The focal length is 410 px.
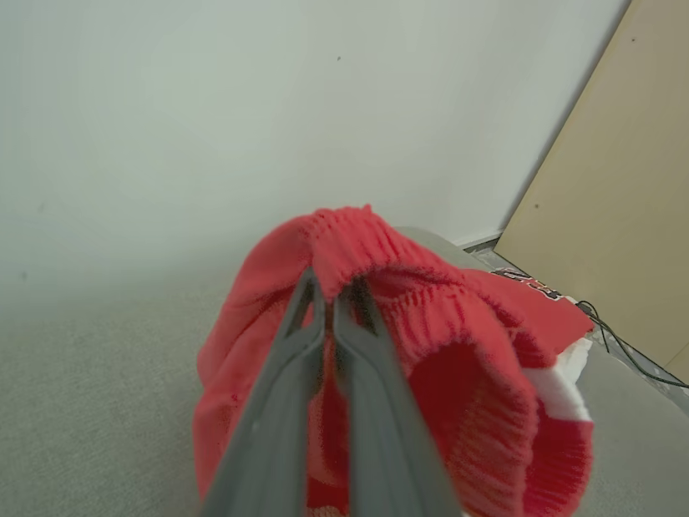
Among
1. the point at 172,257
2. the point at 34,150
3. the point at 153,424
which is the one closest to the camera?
the point at 153,424

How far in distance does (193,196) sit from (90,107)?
15.9 cm

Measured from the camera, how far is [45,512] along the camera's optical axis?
0.20 metres

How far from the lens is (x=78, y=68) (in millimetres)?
350

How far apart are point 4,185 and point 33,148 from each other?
0.155 feet

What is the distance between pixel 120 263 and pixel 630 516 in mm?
596

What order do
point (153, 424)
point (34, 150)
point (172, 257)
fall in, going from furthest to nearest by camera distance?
point (172, 257)
point (34, 150)
point (153, 424)

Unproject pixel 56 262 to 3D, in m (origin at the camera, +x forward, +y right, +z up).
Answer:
(0.449, -0.334, -0.006)

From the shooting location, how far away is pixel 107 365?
292 millimetres

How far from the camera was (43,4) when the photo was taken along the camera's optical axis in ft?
1.00

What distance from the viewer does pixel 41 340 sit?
0.29 meters

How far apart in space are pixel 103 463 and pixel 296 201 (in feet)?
1.44

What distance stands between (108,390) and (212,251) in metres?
0.32

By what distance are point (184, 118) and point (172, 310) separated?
0.725 ft

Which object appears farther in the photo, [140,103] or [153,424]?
[140,103]

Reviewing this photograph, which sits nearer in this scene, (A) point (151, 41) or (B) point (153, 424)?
(B) point (153, 424)

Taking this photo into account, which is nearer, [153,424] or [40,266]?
[153,424]

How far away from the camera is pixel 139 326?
0.34 metres

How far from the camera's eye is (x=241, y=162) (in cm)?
52.0

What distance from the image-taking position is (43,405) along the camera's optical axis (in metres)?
0.25

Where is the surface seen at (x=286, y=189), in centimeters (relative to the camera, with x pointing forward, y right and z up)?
(58.8, -8.7, 10.1)

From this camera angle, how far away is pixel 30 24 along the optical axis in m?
0.31

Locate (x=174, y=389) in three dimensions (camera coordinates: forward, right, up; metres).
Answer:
(0.294, -0.125, -0.096)
